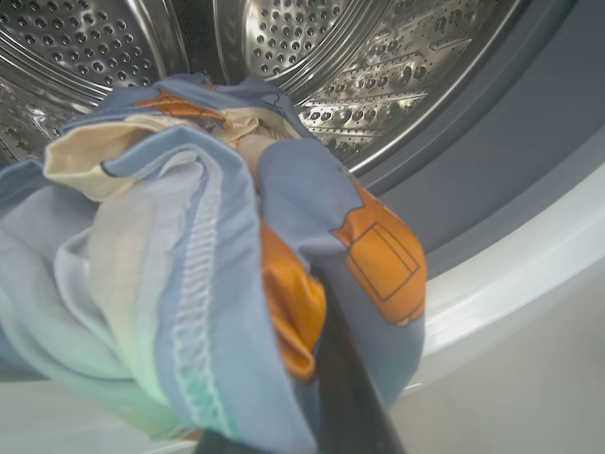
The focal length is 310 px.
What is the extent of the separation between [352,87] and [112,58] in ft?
0.830

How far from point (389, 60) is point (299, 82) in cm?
10.3

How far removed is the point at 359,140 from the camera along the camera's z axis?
1.116 feet

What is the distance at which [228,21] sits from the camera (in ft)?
0.962

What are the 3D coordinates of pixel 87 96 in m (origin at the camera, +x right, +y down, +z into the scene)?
(-0.229, -0.138, 0.319)

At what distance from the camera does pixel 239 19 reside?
0.294m

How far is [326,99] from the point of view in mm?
357

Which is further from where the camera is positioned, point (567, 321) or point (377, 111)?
point (377, 111)

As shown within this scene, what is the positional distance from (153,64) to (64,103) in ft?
0.331

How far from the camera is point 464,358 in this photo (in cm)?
19.3

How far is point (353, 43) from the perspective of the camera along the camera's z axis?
0.328m

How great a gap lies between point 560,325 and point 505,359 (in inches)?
1.48

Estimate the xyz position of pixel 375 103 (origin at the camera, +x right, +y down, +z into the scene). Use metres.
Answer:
(0.080, -0.135, 0.335)

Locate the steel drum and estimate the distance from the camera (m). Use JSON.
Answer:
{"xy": [315, 50], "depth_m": 0.332}

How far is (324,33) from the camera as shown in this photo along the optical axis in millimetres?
322

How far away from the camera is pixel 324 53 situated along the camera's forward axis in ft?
1.097

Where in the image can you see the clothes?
(188, 252)
